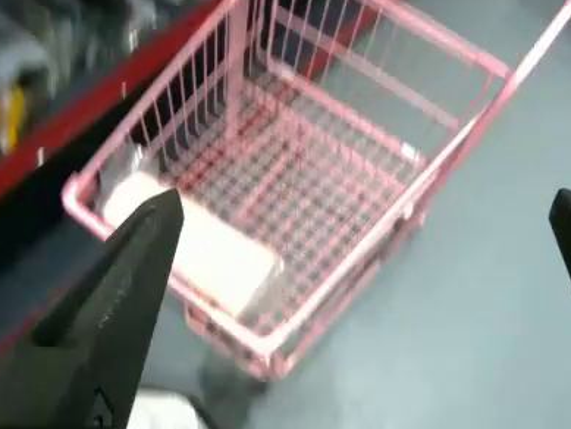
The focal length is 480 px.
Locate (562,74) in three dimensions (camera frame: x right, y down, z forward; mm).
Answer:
(847, -429, 1404)

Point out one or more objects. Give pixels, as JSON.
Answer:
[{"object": "pink cart", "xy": [358, 165]}]

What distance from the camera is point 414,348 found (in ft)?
3.740

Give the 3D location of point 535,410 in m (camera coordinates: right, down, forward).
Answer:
(0.596, 0.470, 1.089)

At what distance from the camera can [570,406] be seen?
3.577 ft

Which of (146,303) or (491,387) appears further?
(491,387)

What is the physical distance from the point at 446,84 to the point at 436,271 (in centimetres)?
61.5

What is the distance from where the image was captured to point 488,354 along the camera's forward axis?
1.140 meters

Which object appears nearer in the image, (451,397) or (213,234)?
(213,234)

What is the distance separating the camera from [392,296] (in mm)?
1176

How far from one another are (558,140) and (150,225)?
1488mm

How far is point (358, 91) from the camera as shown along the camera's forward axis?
144.6cm

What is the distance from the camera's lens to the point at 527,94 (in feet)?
4.507

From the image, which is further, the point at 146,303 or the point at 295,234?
the point at 295,234

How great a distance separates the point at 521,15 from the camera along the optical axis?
4.902 feet

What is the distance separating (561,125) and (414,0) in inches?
23.38

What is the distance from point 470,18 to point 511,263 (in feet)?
2.622

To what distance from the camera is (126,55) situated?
0.917 meters
